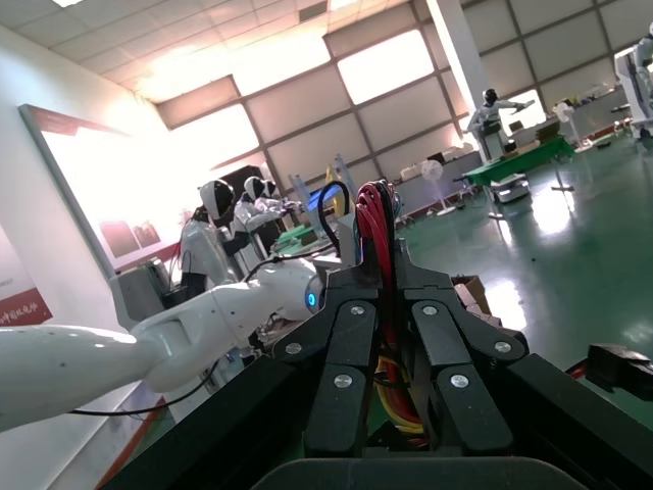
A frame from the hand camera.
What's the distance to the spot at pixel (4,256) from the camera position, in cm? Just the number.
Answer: 315
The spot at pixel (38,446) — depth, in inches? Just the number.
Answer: 117
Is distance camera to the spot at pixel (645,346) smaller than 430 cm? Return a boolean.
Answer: True
